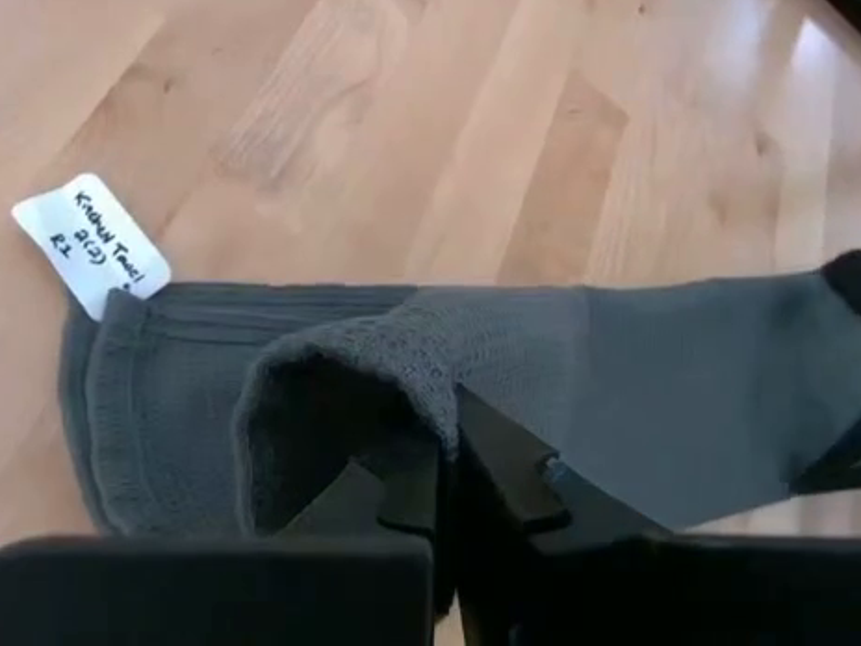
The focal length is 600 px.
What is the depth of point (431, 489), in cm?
6.8
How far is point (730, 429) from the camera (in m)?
0.329
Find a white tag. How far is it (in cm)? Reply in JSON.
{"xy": [91, 244], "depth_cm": 22.1}
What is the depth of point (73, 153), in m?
0.227
